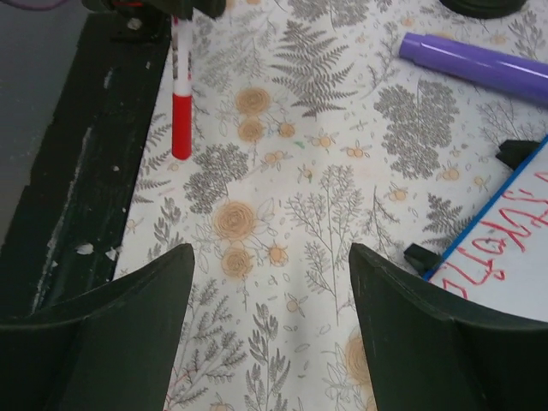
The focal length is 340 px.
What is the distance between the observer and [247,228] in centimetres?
32.3

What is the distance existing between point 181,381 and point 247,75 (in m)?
0.33

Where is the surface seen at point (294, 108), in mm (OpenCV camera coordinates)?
(22, -113, 376)

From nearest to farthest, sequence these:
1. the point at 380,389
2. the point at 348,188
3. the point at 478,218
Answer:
the point at 380,389 < the point at 478,218 < the point at 348,188

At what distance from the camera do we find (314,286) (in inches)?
11.75

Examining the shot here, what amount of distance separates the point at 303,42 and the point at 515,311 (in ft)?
1.18

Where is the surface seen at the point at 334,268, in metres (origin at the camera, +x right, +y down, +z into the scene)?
(0.054, 0.053, 0.304)

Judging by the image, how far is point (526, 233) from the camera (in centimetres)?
25.7

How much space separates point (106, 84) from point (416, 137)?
36.8cm

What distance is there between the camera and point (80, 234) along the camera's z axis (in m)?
0.33

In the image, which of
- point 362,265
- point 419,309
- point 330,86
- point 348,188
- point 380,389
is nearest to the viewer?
point 419,309

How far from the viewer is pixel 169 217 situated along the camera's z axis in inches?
13.12

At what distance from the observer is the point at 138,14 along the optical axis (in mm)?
450

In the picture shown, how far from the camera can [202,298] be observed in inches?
11.81

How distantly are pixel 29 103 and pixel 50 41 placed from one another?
0.10m

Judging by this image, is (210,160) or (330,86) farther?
(330,86)

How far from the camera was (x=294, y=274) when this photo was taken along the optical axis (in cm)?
30.4

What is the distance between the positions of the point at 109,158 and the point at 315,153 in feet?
0.74

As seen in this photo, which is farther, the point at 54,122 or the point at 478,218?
the point at 54,122

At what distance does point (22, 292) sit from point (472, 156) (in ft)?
1.50

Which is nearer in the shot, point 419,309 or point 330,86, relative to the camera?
point 419,309

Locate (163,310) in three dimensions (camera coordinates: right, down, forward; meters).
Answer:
(-0.037, 0.034, 0.112)

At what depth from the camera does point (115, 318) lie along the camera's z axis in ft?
0.26
